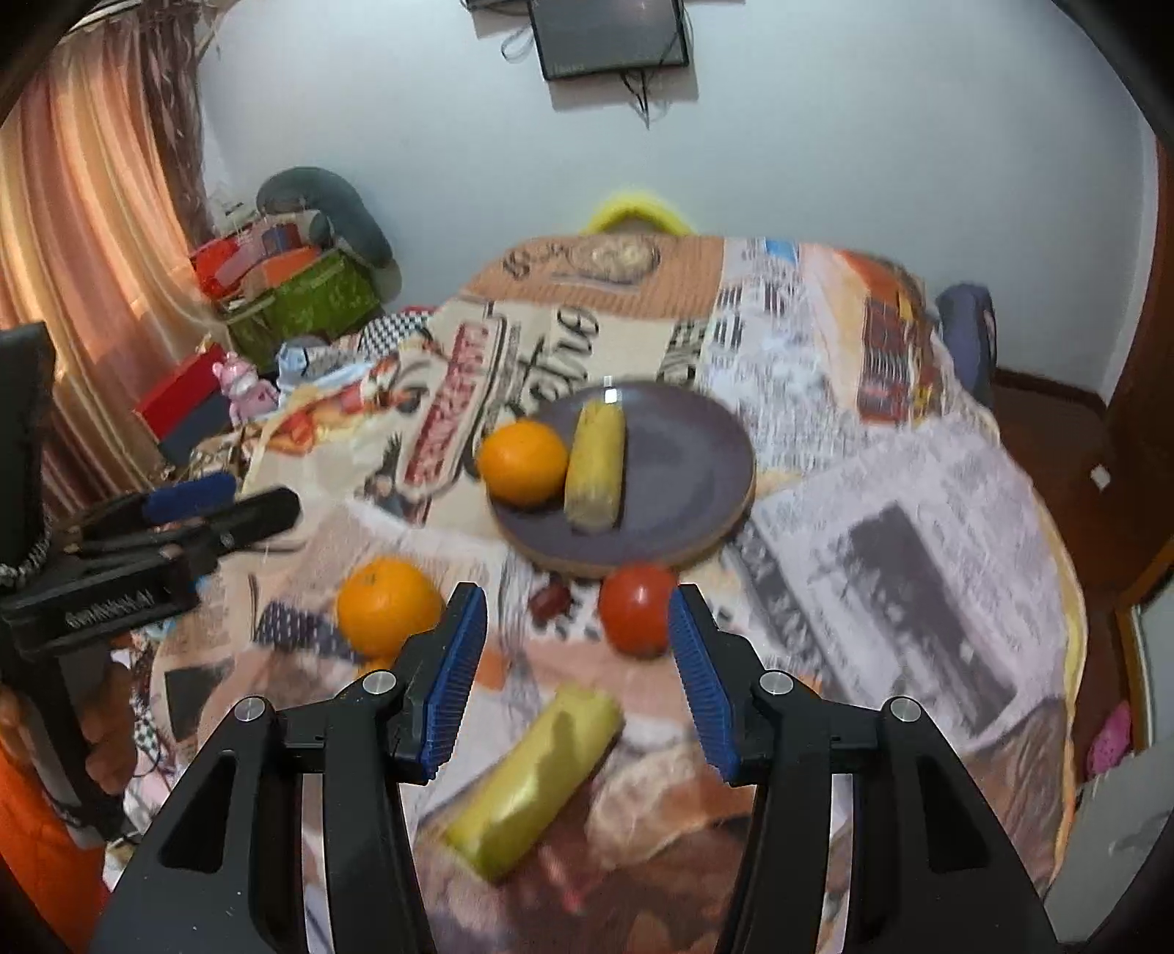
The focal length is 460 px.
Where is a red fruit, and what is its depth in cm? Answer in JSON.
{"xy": [633, 597], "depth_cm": 22.4}
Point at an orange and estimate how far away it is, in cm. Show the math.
Location: (523, 459)
Edges: (485, 483), (564, 445)
Size in the image = √((564 - 485)² + (483 - 445)²) = 88 px
Real size ≈ 6.0 cm
Distance = focal length × real size / size in the image = 460 × 6.0 / 88 = 31.4 cm
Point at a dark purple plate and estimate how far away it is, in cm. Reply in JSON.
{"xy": [690, 455], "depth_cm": 32.7}
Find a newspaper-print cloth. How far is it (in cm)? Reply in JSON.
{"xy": [878, 574], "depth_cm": 24.1}
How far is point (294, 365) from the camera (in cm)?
65.4
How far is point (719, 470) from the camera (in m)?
0.31
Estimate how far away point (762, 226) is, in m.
1.09
